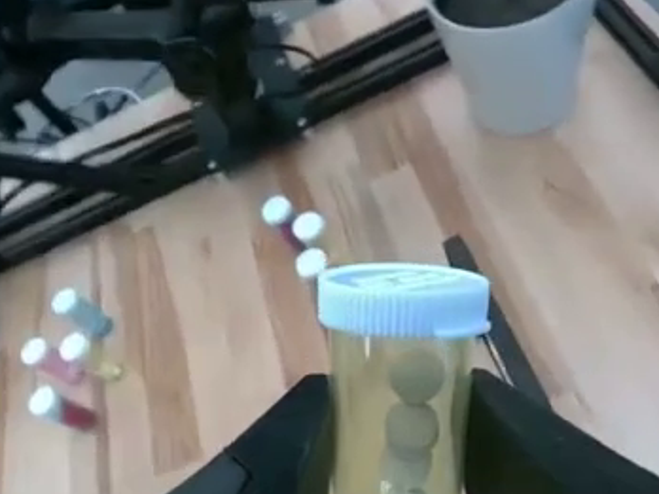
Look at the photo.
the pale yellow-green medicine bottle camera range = 9.1 centimetres.
